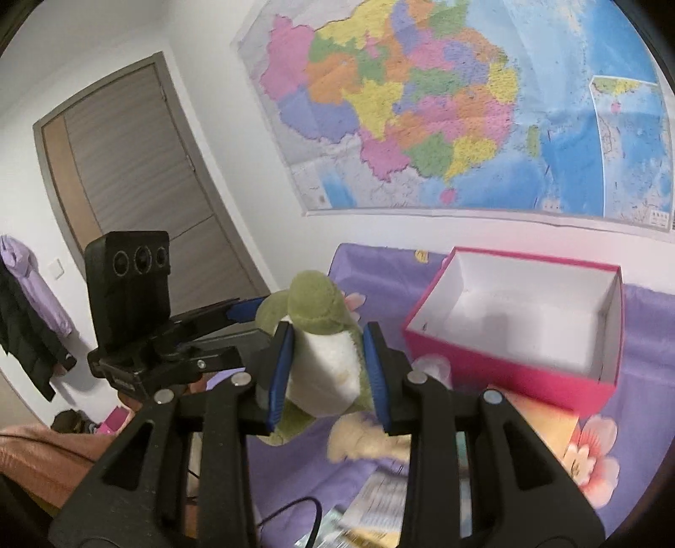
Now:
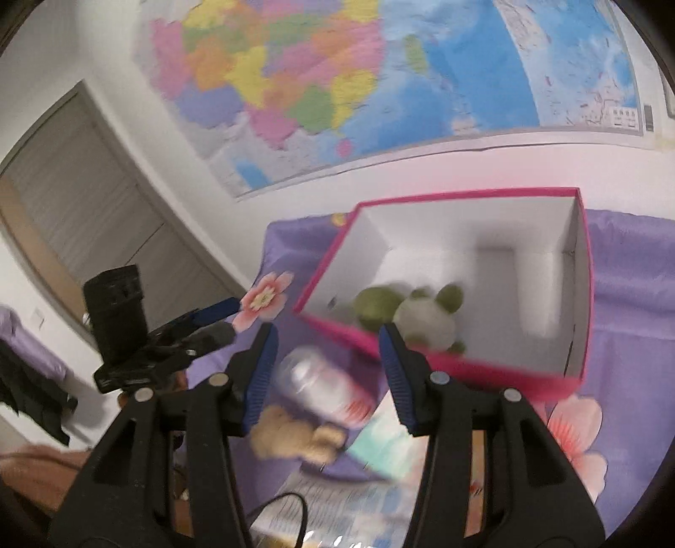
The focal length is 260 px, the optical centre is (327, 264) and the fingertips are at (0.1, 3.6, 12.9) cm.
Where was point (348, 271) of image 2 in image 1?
[439, 301]
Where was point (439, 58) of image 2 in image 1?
[549, 150]
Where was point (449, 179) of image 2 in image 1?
[526, 243]
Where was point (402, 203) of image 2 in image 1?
[490, 255]
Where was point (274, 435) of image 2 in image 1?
[359, 437]
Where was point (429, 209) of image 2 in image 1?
[512, 263]
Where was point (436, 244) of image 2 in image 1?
[508, 293]
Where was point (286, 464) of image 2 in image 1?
[370, 464]
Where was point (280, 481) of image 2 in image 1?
[362, 479]
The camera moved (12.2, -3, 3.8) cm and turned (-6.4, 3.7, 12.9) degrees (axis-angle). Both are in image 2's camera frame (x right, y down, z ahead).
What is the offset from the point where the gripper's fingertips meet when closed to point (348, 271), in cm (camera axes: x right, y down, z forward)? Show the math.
Match in image 1: (439, 301)
Lens distortion: too large to triangulate
Depth by eye ~ 33.7 cm
Right of the camera = (x - centre x) * depth / focal length = (348 - 327) * 33.7 / 260 = 2.7 cm
Down from the camera = (y - centre y) * depth / focal length = (271 - 264) * 33.7 / 260 = 0.9 cm
From the fingertips = (right, down, depth) - fingertips = (2.7, 0.9, 33.7) - (0.1, 3.6, 12.9) = (2.6, -2.7, 20.8) cm
Would the fingertips close on that exact spot? no
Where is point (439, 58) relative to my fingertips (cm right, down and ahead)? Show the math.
Match in image 1: (549, 150)
Lens distortion: too large to triangulate
Depth by eye ~ 17.9 cm
Right of the camera ~ 11.2 cm
Down from the camera ~ -20.5 cm
From the fingertips = (right, down, depth) - fingertips = (11.2, -20.5, 17.9) - (0.1, 3.6, 12.9) = (11.1, -24.1, 5.0) cm
Would the fingertips close on that exact spot? no
